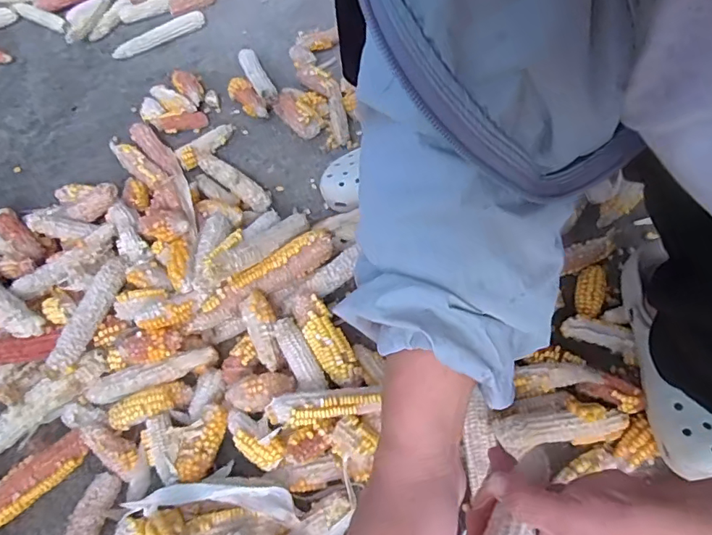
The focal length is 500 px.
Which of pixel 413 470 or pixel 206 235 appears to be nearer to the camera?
pixel 413 470

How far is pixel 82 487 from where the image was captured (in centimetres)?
57.1

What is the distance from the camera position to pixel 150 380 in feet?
1.91

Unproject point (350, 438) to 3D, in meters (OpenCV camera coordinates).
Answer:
(-0.005, 0.174, 0.502)

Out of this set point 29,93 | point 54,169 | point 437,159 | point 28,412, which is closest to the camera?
point 437,159

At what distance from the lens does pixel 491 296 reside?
0.27 metres

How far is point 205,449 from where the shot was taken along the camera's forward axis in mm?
540

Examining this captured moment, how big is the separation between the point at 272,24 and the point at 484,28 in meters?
0.93

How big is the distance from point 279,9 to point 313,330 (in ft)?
2.45

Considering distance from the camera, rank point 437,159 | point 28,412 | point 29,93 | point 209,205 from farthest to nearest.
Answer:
point 29,93 → point 209,205 → point 28,412 → point 437,159

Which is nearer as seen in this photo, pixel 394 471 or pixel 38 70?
pixel 394 471

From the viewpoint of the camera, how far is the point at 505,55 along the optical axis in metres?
0.18

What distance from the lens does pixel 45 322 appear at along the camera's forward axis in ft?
2.02

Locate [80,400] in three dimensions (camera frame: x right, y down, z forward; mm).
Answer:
(-330, 160, 601)

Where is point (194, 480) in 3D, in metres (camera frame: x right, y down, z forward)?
(-0.172, 0.228, 0.532)

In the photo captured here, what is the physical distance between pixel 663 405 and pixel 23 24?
133.4 cm

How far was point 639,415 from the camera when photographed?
50.8cm

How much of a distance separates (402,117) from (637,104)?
10.9cm

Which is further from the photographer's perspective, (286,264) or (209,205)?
(209,205)

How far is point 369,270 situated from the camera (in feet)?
0.96

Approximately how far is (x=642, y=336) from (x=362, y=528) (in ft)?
1.23

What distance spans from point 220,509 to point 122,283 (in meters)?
0.31

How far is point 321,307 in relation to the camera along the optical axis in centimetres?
57.6
